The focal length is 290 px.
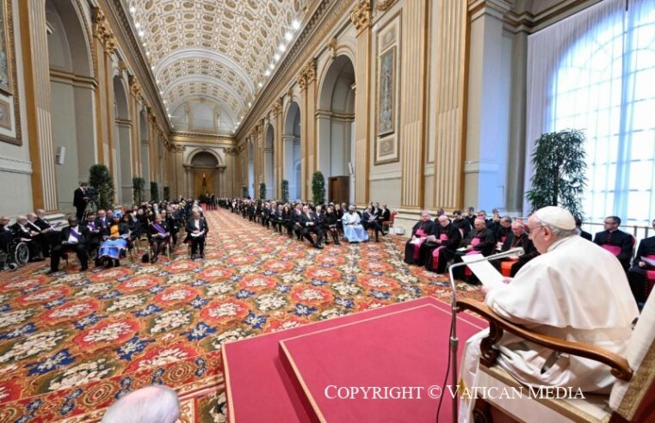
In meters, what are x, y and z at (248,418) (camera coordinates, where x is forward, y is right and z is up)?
(1.68, -0.46, -1.20)

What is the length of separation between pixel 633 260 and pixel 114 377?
259 inches

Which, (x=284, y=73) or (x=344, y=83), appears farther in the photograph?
(x=284, y=73)

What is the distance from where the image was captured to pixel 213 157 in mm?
36250

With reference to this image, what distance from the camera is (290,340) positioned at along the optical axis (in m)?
2.39

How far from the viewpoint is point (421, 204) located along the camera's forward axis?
27.0 feet

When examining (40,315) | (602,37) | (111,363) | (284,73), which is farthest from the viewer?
(284,73)

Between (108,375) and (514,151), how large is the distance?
8757 millimetres

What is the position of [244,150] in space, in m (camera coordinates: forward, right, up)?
(31.67, -9.08, 6.76)

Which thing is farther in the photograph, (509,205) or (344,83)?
(344,83)

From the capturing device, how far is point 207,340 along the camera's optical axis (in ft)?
8.73

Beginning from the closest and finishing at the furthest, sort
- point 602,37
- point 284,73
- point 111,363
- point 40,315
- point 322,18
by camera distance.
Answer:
point 111,363
point 40,315
point 602,37
point 322,18
point 284,73

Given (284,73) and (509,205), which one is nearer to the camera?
(509,205)

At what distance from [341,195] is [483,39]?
8.76 m

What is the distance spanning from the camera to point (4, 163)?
5328 mm

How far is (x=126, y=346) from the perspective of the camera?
8.50ft

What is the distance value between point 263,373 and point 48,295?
371 centimetres

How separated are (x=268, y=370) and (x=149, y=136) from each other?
2281 cm

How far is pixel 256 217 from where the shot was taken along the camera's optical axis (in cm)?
1348

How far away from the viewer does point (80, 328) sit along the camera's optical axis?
115 inches

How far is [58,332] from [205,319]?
1370 mm

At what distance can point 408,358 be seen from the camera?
212 centimetres

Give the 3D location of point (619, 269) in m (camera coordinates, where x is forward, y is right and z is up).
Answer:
(1.33, 1.35, -0.27)
